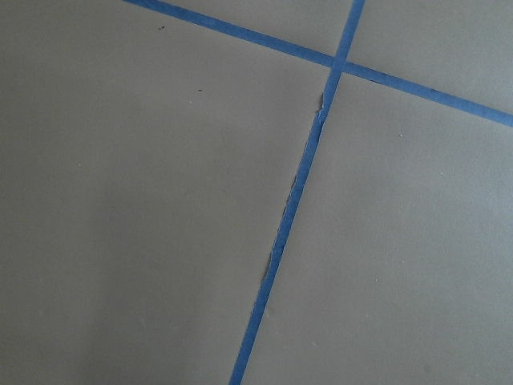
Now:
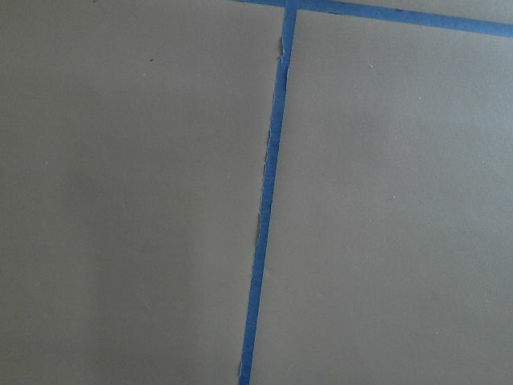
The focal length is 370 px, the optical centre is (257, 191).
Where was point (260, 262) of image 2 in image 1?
[263, 301]
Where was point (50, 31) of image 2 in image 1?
[113, 47]
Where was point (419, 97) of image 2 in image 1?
[441, 172]
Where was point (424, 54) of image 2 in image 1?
[451, 134]
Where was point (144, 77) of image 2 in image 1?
[190, 104]
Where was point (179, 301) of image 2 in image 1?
[176, 325]
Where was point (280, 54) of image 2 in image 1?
[318, 108]
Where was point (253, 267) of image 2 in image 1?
[255, 304]
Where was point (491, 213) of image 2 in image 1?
[493, 296]
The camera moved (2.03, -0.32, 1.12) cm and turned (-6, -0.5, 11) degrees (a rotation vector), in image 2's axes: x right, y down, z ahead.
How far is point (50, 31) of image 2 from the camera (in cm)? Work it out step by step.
Match in image 1: (113, 47)
Lens distortion: small
With the camera's turn undone = (113, 47) rotated by (6, 0.5, -11) degrees = (81, 33)
Parallax in x = 81 - 50 = 31 px
Pixels from centre = 81 - 257 = -176 px
Depth = (focal length · move right - pixels from centre · move ahead) / parallax = (370 · 2.03 - (-176) · 1.12) / 31 = (751.1 - (-197.12)) / 31 = 948.22 / 31 = 30.6 cm
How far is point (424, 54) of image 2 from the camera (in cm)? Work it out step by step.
Match in image 1: (451, 134)
Lens distortion: small
With the camera's turn undone = (451, 134) rotated by (6, 0.5, -11) degrees = (442, 56)
Parallax in x = 442 - 424 = 18 px
Pixels from centre = 442 - 257 = 185 px
Depth = (focal length · move right - pixels from centre · move ahead) / parallax = (370 · 2.03 - 185 · 1.12) / 18 = (751.1 - 207.2) / 18 = 543.9 / 18 = 30.2 cm
